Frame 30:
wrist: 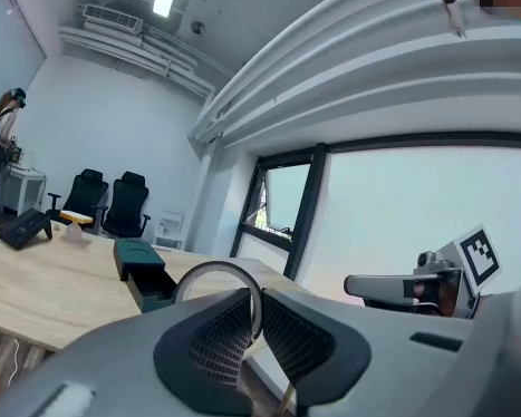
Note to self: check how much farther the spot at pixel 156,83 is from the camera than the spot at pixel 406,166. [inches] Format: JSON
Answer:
{"estimate_in": 50.2}
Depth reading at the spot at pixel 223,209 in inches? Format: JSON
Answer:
{"estimate_in": 76.8}
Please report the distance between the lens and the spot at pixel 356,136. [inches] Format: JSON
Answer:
{"estimate_in": 43.9}
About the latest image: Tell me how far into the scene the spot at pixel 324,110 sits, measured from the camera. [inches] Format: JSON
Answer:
{"estimate_in": 42.7}
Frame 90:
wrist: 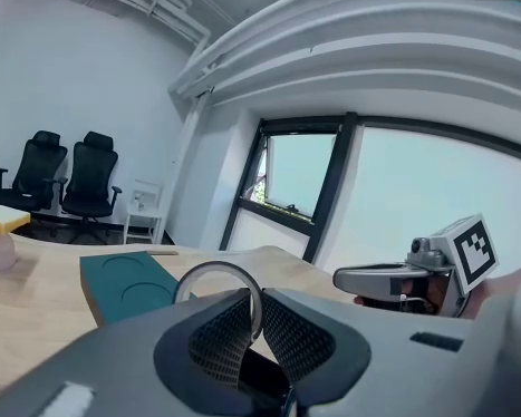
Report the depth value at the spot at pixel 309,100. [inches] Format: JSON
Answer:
{"estimate_in": 44.0}
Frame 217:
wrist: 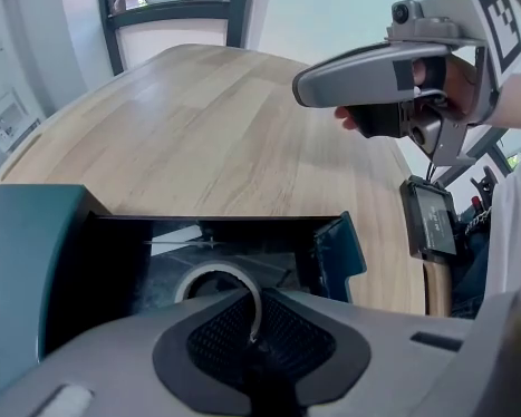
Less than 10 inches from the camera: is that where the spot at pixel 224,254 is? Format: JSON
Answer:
{"estimate": true}
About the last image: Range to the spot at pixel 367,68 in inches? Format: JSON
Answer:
{"estimate_in": 2.9}
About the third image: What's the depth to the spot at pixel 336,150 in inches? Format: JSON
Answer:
{"estimate_in": 9.1}
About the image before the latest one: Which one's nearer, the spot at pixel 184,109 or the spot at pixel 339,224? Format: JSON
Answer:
{"estimate": "spot at pixel 339,224"}
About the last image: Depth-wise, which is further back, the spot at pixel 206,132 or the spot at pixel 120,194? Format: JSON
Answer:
{"estimate": "spot at pixel 206,132"}
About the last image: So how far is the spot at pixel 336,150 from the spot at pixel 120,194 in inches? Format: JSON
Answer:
{"estimate_in": 11.0}
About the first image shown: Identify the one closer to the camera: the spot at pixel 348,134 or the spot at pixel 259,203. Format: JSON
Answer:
{"estimate": "spot at pixel 348,134"}
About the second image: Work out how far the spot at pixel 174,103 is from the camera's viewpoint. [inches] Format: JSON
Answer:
{"estimate_in": 77.3}
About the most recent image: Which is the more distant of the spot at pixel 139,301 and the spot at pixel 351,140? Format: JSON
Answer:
{"estimate": "spot at pixel 351,140"}
